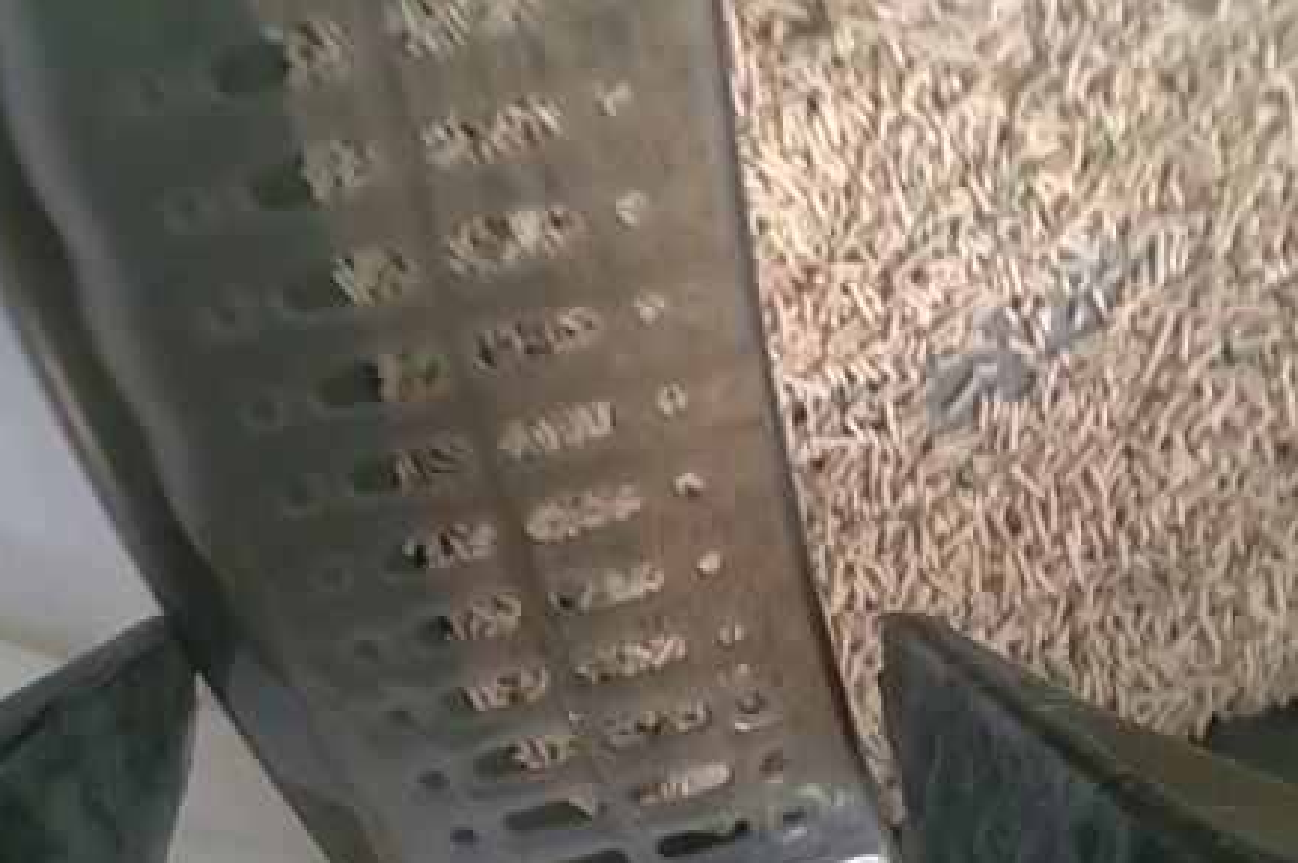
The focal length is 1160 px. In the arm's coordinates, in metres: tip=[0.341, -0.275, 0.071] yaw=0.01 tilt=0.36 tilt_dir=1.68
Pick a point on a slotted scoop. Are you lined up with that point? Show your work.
Slotted scoop: pixel (635, 840)
Spot straight below the gripper: (536, 643)
Error right in the image: about 0.013 m
Error up in the image: about -0.014 m
Image right, in the arm's axes = (cos(yaw), sin(yaw)) = (cos(0.01), sin(0.01)) = (1.000, 0.010)
Image up, in the arm's axes = (-sin(yaw), cos(yaw)) = (-0.010, 1.000)
Move = error right * image right + error up * image up = 0.013 * (1.000, 0.010) + (-0.014) * (-0.010, 1.000) = (0.013, -0.014) m
Target = tip + move = (0.341, -0.275) + (0.013, -0.014) = (0.354, -0.289) m
Length of the move = sqrt(0.013^2 + (-0.014)^2) = 0.019 m
Lined up (within 0.02 m)? 0.019 < 0.02, so yes
